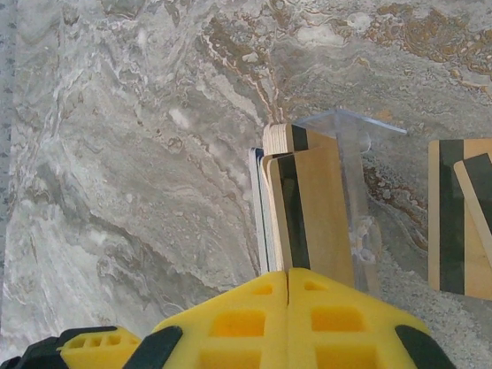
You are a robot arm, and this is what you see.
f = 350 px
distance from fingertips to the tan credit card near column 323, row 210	4 centimetres
